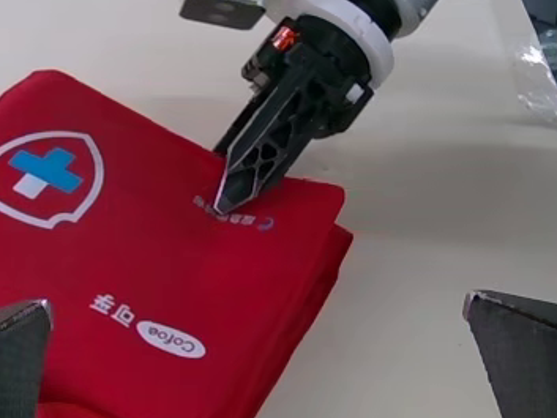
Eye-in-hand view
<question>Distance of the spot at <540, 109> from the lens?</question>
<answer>417 mm</answer>
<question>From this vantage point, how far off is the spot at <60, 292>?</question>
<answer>245 mm</answer>
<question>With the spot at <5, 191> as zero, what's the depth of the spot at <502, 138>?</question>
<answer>127 mm</answer>
